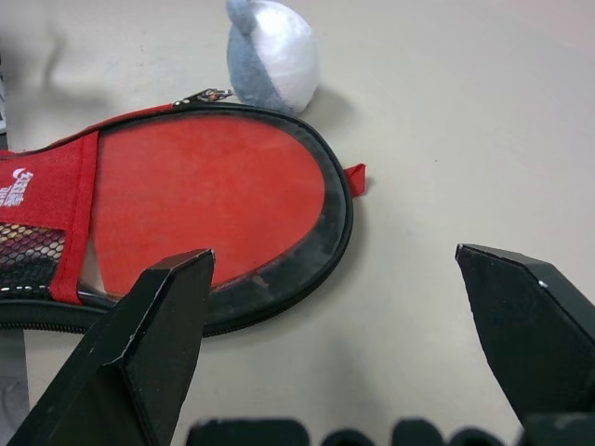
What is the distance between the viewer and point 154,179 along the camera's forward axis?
230 millimetres

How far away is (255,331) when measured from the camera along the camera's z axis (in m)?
0.18

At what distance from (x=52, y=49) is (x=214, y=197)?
0.28m

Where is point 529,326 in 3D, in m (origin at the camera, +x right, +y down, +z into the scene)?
(0.047, 0.021, 0.072)

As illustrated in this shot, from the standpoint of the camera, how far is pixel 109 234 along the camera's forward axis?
0.671 feet

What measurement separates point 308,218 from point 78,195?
0.14 m

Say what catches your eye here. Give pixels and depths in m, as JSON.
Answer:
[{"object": "table tennis paddle", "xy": [209, 199], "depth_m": 0.221}]

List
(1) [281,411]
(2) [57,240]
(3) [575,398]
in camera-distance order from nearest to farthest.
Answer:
(3) [575,398]
(1) [281,411]
(2) [57,240]

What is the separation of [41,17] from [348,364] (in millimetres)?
480

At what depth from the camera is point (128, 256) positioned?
0.617 feet

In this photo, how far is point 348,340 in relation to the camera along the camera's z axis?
6.84 inches

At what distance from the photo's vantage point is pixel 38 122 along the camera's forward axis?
28.6cm

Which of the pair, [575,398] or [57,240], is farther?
[57,240]

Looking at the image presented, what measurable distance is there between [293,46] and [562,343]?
0.25 m

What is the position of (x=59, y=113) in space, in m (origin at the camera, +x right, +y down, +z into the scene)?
(-0.191, -0.089, 0.294)

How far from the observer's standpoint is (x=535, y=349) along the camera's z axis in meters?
0.07

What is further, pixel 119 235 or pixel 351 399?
pixel 119 235

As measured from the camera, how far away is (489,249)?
9.4 cm
